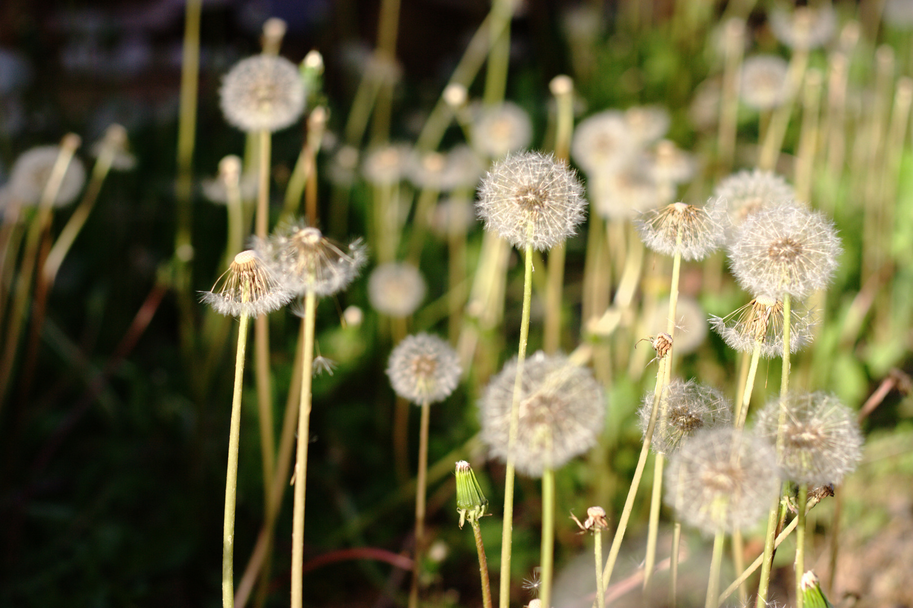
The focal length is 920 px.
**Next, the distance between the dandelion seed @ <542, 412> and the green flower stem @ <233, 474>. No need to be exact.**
0.12 metres

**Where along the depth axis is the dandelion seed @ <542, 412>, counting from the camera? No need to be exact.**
0.33 metres

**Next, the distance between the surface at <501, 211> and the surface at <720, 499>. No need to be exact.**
0.14 metres

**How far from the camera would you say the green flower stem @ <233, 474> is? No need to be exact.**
0.34 metres

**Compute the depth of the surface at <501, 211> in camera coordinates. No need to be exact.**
0.37 metres

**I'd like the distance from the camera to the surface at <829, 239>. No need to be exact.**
0.36 metres

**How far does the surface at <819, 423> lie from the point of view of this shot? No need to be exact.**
0.35 metres

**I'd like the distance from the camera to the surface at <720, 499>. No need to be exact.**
0.31 metres

